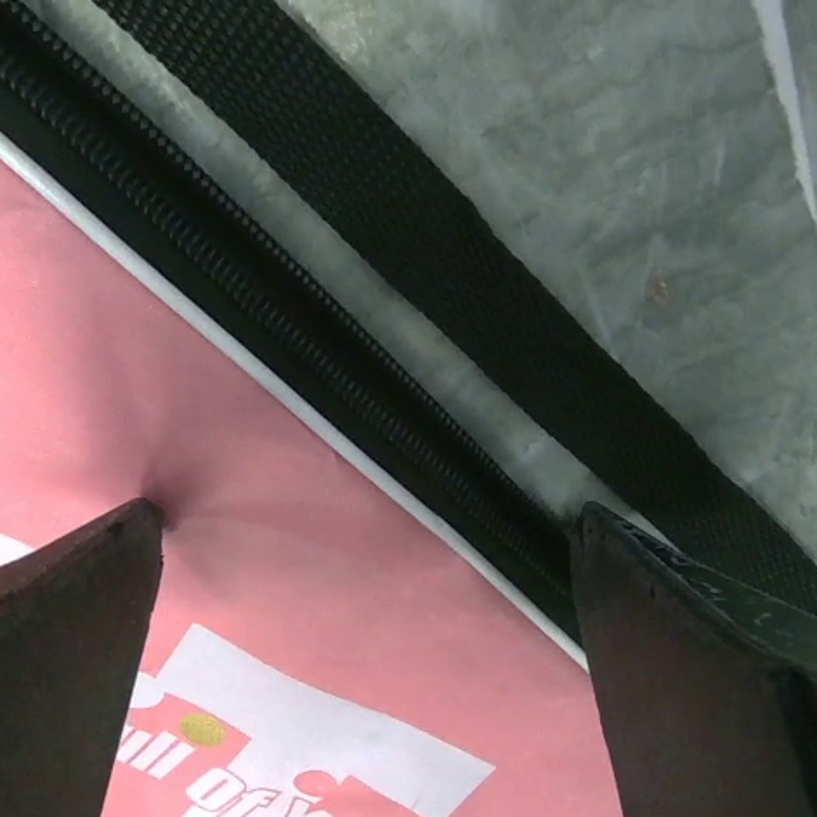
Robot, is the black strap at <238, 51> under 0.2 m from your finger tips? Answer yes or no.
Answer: Yes
